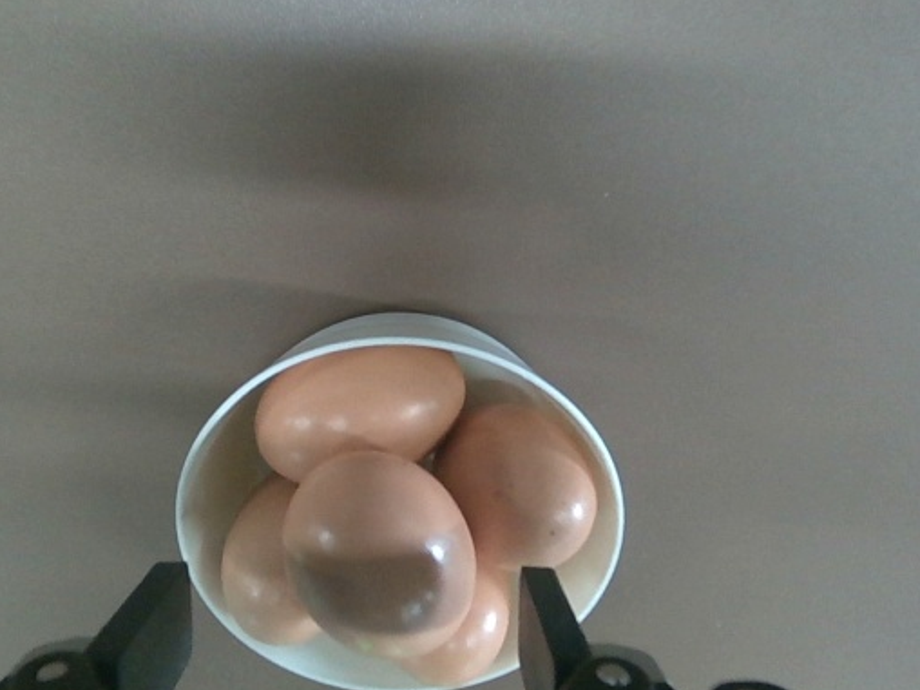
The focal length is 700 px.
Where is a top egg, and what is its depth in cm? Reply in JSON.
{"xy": [373, 551], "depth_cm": 15.1}
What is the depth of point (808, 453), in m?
0.23
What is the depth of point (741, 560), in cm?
24.6
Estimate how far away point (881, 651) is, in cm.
26.4
